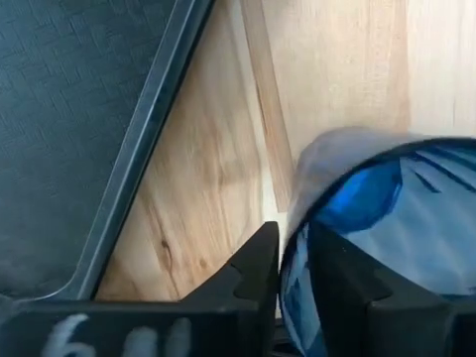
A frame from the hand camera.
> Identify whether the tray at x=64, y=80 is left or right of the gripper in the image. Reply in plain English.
To bring the tool in line with the tray at x=64, y=80, nudge it left.
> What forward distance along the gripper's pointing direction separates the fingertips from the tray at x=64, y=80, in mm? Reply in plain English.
Only counting the approach direction, the tray at x=64, y=80 is forward of the fingertip plane by 96 millimeters.
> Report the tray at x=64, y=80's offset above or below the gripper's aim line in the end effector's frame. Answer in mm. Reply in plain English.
In the tool frame, the vertical correction needed to align with the tray at x=64, y=80 is 47 millimeters up.
